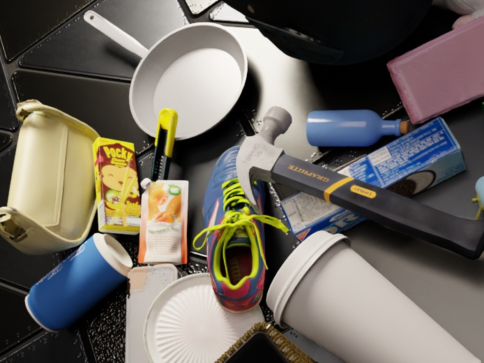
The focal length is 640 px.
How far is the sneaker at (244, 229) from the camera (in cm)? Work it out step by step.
Opposite edges: (237, 146), (233, 312)
Actual size parallel to the image plane ≈ 21.5 cm
Size in pixels = √((237 - 233)² + (312 - 146)²) = 166 px
Depth = focal length · actual size / size in pixels = 640 · 21.5 / 166 = 82.9 cm
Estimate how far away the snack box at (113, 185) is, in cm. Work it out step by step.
Opposite edges: (114, 139), (120, 234)
Actual size parallel to the image plane ≈ 14.2 cm
Size in pixels = √((120 - 114)² + (234 - 139)²) = 95 px
Depth = focal length · actual size / size in pixels = 640 · 14.2 / 95 = 95.7 cm
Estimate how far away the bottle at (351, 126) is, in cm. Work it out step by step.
Opposite edges: (305, 128), (408, 128)
Actual size parallel to the image plane ≈ 13.5 cm
Size in pixels = 408 - 305 = 103 px
Depth = focal length · actual size / size in pixels = 640 · 13.5 / 103 = 83.9 cm
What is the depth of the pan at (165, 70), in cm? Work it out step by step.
Opposite edges: (85, 13), (236, 101)
Actual size parallel to the image plane ≈ 27.9 cm
Size in pixels = √((236 - 85)² + (101 - 13)²) = 175 px
Depth = focal length · actual size / size in pixels = 640 · 27.9 / 175 = 102.0 cm
